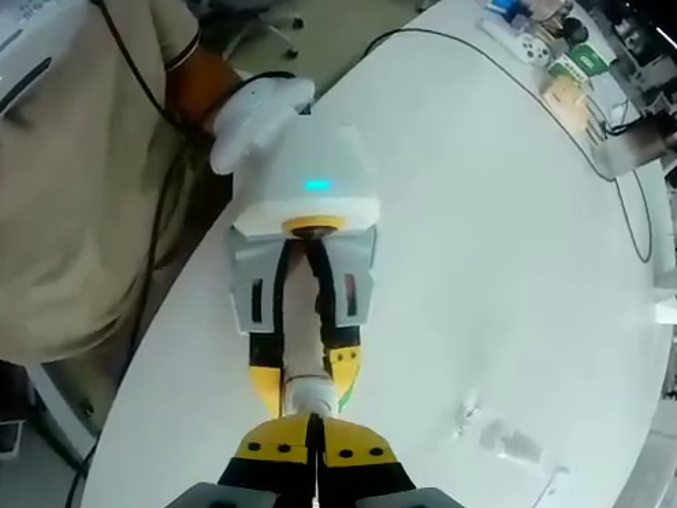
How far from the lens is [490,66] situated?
0.364 m

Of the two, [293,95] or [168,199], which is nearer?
[293,95]

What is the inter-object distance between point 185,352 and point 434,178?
28.3 centimetres

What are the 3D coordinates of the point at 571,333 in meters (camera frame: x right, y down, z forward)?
(0.321, 0.099, 0.293)

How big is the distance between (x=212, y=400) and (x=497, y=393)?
282 millimetres

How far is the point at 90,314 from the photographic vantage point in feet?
0.629

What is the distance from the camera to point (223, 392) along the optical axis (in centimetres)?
20.2

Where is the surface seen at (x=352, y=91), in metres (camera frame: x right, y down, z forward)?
(0.017, -0.180, 0.285)

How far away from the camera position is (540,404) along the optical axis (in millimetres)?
263

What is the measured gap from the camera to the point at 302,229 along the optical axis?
12.6 centimetres

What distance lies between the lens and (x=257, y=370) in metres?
0.166

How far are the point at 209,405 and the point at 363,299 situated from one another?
0.505 ft

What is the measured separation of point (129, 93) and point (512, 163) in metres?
0.435

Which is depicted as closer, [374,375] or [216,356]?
[216,356]

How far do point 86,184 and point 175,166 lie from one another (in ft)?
0.349

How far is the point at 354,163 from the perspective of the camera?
11.7cm

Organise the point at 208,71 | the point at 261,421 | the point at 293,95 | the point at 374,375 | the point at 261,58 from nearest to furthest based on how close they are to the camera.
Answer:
the point at 293,95, the point at 261,421, the point at 374,375, the point at 208,71, the point at 261,58

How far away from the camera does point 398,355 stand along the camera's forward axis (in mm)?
237

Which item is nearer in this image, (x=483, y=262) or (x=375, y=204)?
(x=375, y=204)

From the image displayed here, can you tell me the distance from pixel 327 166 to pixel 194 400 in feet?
0.682

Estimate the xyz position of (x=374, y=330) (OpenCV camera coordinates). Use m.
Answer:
(0.030, 0.064, 0.237)

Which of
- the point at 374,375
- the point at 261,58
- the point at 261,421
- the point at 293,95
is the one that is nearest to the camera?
the point at 293,95

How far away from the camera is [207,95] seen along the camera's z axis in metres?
0.262
